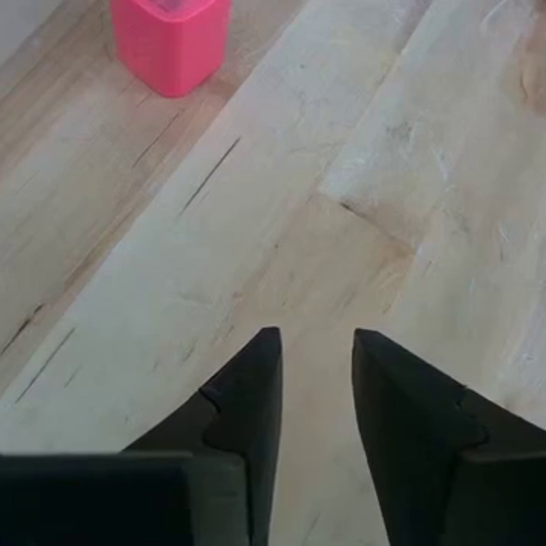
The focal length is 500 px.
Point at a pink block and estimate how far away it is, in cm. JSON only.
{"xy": [172, 31], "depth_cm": 15.3}
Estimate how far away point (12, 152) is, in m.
0.166
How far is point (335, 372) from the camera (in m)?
0.163
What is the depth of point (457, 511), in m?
0.061
